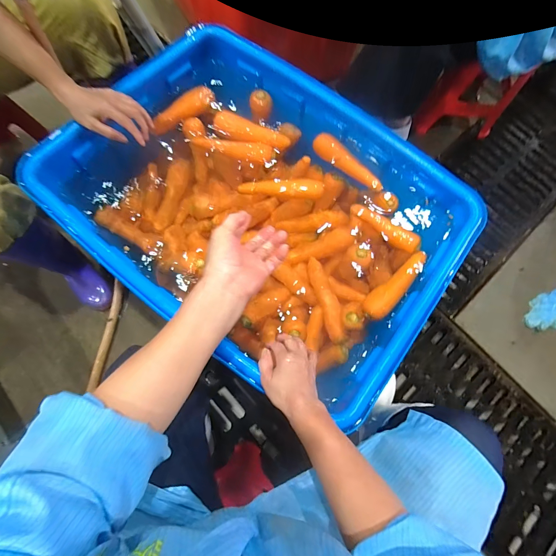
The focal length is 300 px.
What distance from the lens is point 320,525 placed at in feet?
1.15

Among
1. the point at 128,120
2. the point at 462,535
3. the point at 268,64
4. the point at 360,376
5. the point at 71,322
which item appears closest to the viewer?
the point at 462,535

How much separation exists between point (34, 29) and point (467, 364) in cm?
119.0

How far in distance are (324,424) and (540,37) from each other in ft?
3.19

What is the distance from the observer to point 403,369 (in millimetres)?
828

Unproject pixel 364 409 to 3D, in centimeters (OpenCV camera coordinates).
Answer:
(12.8, 19.4, 44.8)

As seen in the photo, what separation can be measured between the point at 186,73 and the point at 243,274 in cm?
56.1

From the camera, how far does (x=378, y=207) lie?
63.4 centimetres

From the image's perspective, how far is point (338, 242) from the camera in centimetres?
69.2

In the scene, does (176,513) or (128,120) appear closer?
(176,513)

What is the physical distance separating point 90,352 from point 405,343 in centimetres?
73.1

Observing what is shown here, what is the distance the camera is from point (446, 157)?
112.4cm

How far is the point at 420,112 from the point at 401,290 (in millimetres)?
726

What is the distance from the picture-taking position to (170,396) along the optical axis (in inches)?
11.62

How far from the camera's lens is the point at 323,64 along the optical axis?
92.6cm

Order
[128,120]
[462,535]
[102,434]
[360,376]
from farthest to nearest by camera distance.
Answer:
1. [128,120]
2. [360,376]
3. [462,535]
4. [102,434]

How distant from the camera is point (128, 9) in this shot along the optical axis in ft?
1.82

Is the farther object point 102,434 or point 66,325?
point 66,325

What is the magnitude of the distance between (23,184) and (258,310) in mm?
449

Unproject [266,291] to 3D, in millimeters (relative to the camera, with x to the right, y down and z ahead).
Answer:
(-25, 29, 641)

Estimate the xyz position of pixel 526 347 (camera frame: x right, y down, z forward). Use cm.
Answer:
(70.6, 19.7, 86.1)

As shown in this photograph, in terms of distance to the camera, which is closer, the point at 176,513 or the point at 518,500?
the point at 176,513

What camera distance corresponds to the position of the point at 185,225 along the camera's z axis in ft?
2.22
